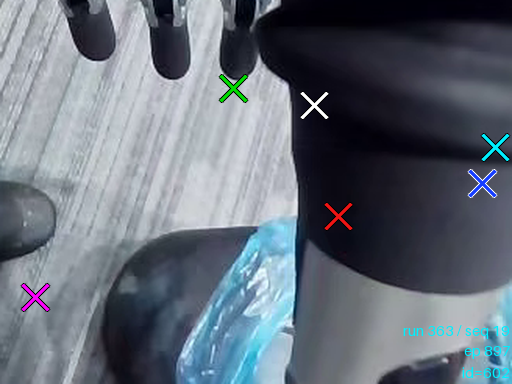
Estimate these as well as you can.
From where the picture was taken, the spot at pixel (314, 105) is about 6.5 cm away.
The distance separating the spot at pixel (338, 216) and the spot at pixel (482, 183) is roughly 2.1 cm.
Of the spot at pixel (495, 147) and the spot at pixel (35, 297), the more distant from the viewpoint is the spot at pixel (35, 297).
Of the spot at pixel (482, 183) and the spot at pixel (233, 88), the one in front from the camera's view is the spot at pixel (482, 183).
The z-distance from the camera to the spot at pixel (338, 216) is 7.3 cm.
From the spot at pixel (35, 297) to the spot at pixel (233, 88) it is 27.8 cm.
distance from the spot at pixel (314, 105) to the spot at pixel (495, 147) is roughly 2.4 cm
